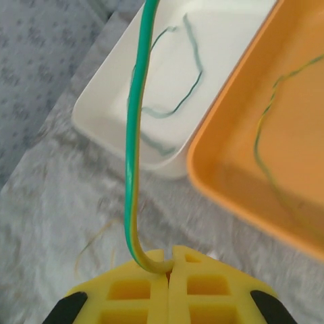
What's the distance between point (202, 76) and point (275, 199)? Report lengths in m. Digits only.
0.245
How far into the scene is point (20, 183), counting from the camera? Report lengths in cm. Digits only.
59.9
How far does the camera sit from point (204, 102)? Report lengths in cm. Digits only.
42.9
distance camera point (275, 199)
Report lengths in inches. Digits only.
12.7
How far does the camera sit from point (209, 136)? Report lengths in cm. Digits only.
34.0
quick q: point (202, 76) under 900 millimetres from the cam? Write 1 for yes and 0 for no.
1
